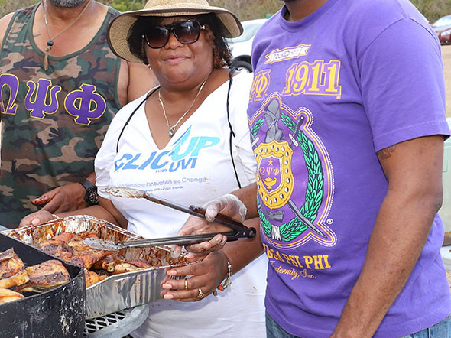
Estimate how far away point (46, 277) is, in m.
1.651
